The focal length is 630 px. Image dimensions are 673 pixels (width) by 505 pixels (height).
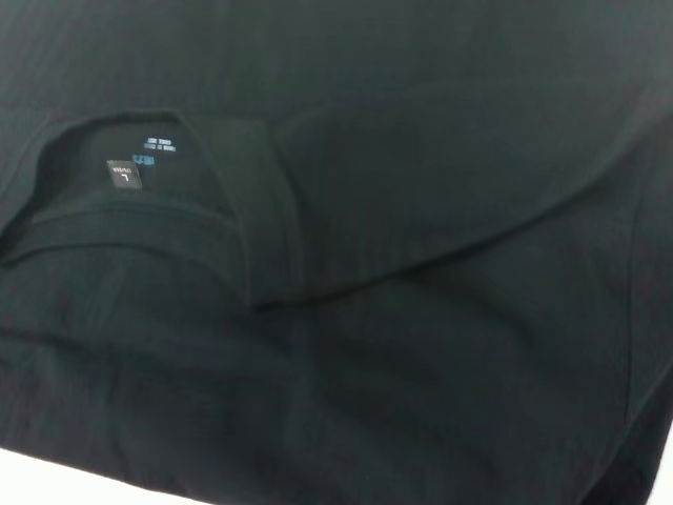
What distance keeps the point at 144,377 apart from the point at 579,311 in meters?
0.187

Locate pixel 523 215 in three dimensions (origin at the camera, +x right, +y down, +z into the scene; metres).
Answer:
(0.073, -0.016, 0.259)

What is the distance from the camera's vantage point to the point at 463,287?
25.4 centimetres

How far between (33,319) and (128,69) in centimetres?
16.2

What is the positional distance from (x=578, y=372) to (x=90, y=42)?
36.0 centimetres

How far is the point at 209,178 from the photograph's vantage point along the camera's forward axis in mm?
329

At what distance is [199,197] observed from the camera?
0.326m

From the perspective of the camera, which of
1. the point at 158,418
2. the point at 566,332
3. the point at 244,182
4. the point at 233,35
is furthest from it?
the point at 233,35

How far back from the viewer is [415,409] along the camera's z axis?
0.239 metres

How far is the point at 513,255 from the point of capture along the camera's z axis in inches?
9.95

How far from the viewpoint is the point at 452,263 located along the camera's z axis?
0.854ft

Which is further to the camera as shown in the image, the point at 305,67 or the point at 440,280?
the point at 305,67

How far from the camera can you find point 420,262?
26.6 centimetres

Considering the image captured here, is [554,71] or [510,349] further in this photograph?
[554,71]

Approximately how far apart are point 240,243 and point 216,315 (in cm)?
3.6

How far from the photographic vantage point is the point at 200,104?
1.168ft

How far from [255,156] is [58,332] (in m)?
0.131

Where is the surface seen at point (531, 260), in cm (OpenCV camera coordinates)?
(7.4, 0.2, 25.0)

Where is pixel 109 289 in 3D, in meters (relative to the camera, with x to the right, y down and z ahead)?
(-0.116, 0.018, 0.318)

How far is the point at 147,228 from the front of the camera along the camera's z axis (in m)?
0.328

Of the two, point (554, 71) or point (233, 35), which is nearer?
point (554, 71)

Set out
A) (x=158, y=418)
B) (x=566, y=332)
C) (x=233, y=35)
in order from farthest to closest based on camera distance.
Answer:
(x=233, y=35) > (x=158, y=418) > (x=566, y=332)

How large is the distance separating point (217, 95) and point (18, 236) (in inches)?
5.34
